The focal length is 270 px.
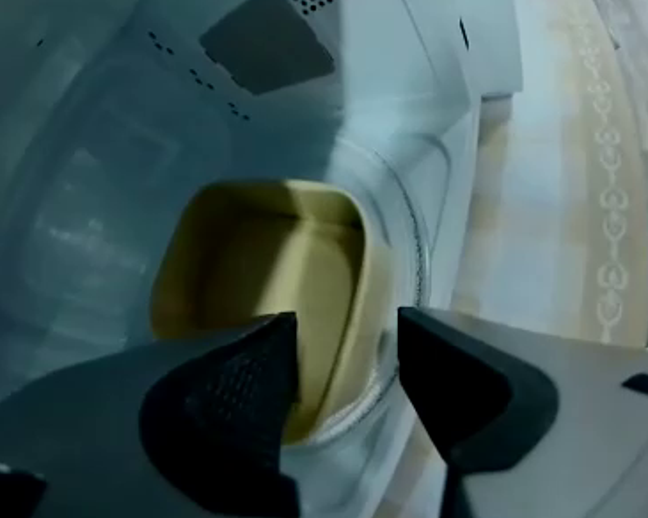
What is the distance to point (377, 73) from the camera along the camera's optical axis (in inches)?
5.49

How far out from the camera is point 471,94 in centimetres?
13.7

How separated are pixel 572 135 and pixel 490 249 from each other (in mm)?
109

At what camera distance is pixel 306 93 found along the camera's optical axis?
0.18 m

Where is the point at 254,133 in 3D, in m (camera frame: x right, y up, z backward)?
(-0.076, 0.129, -0.258)

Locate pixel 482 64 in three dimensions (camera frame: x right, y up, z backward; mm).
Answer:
(111, 129, -134)

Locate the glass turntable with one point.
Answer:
(430, 203)

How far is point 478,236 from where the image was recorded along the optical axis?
0.17 metres

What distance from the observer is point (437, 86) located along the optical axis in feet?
0.44

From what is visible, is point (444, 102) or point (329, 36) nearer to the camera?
point (329, 36)

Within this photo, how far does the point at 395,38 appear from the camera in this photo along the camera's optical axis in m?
0.11

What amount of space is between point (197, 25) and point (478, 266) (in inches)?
10.28

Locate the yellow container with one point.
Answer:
(247, 266)

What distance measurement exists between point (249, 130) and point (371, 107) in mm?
146

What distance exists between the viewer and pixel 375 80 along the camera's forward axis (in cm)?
14.6

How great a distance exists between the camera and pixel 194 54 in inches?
6.56

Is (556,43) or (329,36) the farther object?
(556,43)

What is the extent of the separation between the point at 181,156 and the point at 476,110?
0.27 metres
